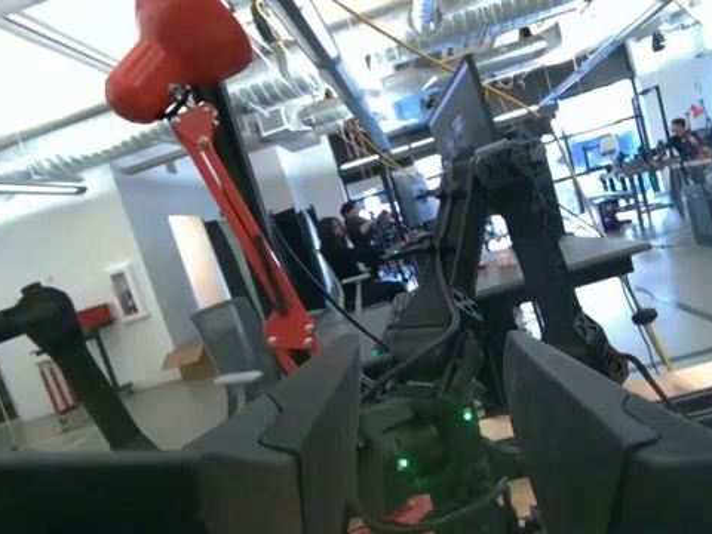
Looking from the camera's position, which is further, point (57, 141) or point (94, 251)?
point (94, 251)

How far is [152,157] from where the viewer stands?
5.309 m

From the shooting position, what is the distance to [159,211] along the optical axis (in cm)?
551.2

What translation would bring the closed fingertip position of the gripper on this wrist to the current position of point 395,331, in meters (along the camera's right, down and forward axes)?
(0.018, 0.039, 0.328)

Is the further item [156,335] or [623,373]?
[156,335]

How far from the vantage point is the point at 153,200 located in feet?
17.985

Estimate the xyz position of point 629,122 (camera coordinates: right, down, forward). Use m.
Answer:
(2.720, -1.434, 4.577)

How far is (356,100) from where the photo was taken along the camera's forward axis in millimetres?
4302

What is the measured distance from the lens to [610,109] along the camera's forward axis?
15.258ft

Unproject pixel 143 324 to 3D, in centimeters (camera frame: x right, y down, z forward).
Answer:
(-225.6, 61.3, 529.5)

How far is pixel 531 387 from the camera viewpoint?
88mm

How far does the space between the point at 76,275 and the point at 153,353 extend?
1.136m

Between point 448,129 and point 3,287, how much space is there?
546.5 centimetres

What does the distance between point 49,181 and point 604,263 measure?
527.4 cm

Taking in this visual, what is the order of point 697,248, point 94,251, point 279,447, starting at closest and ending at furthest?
point 279,447 → point 697,248 → point 94,251

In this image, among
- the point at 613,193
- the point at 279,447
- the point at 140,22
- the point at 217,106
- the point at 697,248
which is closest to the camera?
the point at 279,447

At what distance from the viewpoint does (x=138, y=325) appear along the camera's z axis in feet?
17.355

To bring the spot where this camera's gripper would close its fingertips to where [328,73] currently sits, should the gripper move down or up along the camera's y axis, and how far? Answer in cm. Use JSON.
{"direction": "up", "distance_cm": 141.5}

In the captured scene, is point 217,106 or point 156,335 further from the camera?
point 156,335

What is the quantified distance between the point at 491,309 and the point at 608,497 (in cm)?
108.4

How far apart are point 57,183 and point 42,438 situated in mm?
2438

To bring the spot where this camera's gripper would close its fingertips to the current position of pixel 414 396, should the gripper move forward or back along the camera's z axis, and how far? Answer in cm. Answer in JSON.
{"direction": "forward", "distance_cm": 27.6}

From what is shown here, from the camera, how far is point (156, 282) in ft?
17.453

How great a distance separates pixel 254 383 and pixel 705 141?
4518 mm

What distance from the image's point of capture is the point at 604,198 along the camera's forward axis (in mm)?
4769

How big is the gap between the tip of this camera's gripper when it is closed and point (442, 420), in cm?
29.2

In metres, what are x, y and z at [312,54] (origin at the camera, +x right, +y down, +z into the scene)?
(-0.274, -1.368, 3.128)
